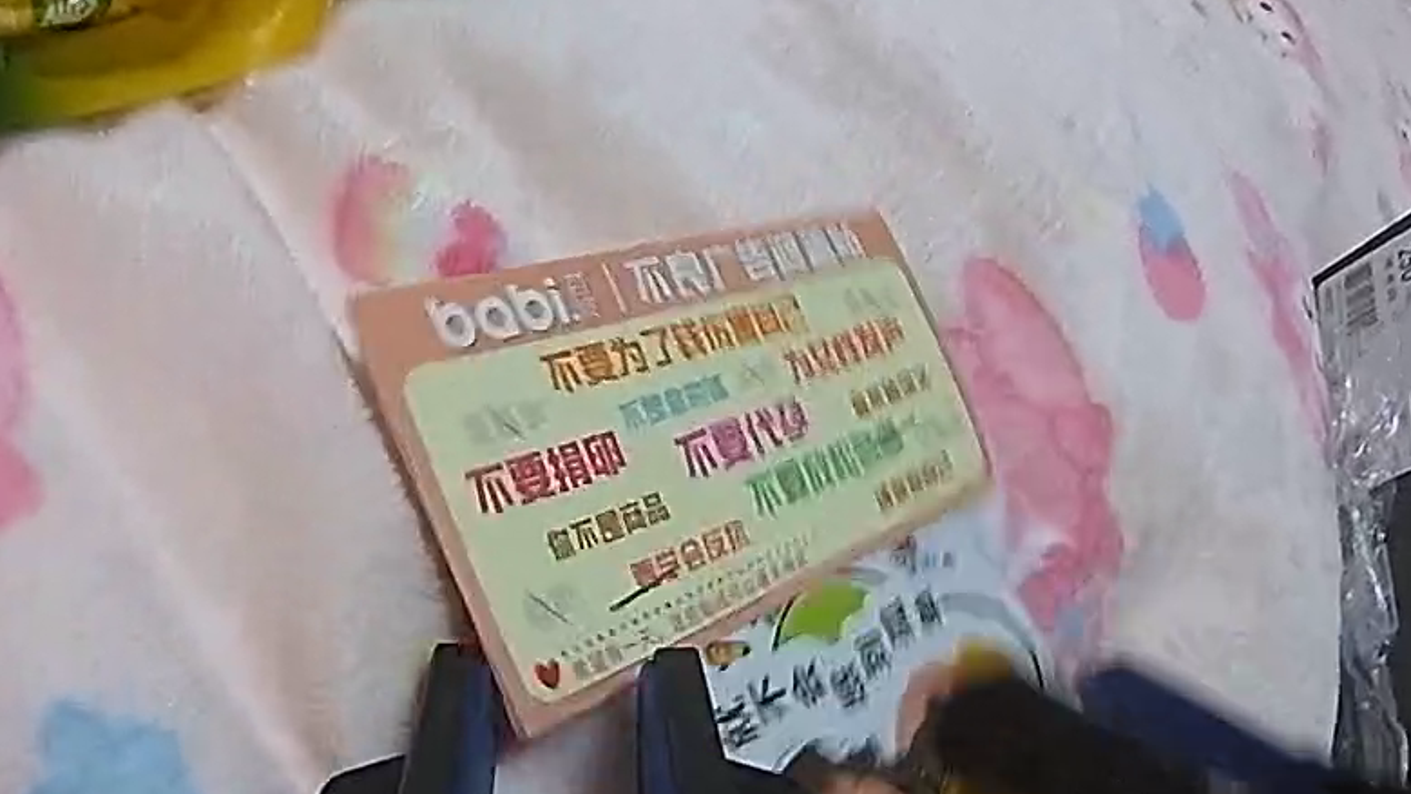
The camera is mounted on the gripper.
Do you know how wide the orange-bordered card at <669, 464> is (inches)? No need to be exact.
2 in

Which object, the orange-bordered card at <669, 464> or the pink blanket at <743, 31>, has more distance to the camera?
the pink blanket

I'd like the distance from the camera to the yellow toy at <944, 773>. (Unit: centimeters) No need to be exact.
14 cm

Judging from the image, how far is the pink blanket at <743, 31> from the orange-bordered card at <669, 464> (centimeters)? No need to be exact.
9 cm

